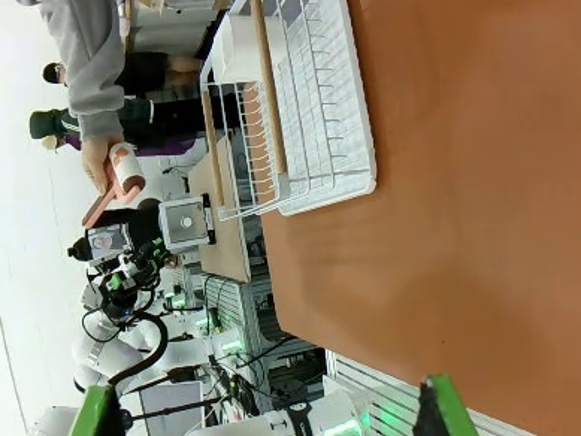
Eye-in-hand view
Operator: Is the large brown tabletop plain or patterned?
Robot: Plain
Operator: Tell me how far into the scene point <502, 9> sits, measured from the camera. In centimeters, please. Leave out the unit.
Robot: 47.1
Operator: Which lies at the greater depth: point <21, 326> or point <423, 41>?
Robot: point <21, 326>
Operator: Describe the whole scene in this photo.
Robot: The view is turned on its side and shows a brown tabletop with a white wire rack on it. Beyond it, several people stand in a bright room, one of them in a grey top with a hand held out. White robotic equipment with green lights and black cables fills the area near the bottom, and green-tipped gripper fingers show at the edge.
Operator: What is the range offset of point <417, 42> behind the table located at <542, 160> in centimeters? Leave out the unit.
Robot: 16.6
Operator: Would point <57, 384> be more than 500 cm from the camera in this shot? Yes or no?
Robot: No.
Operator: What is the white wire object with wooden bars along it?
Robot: It is a dish rack.
